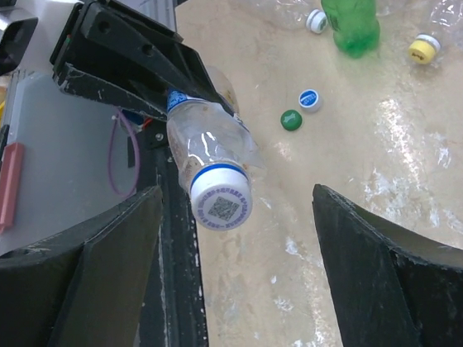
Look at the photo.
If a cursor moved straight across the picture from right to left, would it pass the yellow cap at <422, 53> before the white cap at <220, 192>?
yes

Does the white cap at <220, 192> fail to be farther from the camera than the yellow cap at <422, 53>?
yes

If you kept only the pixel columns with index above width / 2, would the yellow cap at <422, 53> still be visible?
yes

